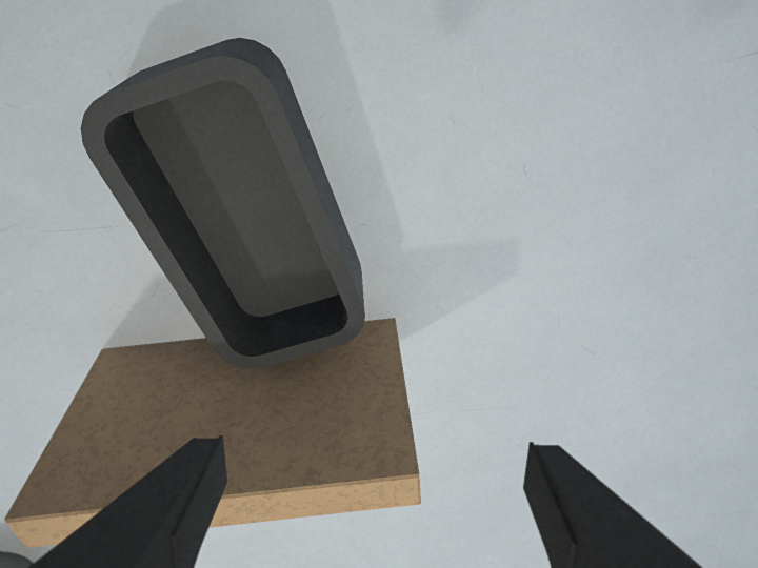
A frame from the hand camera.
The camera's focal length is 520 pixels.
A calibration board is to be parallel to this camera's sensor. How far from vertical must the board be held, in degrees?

56

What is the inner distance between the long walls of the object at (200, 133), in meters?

0.046

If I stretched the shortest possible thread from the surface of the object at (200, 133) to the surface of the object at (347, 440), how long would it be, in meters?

0.006

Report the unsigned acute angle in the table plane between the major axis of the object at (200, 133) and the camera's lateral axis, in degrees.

73

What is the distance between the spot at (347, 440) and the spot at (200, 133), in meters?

0.114

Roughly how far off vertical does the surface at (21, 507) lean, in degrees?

0

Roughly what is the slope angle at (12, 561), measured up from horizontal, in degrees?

41

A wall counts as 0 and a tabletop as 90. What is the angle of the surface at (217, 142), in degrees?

90

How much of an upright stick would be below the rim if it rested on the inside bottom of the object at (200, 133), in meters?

0.025

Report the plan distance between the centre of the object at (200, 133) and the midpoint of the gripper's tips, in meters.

0.039

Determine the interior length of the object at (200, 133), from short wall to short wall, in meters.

0.094

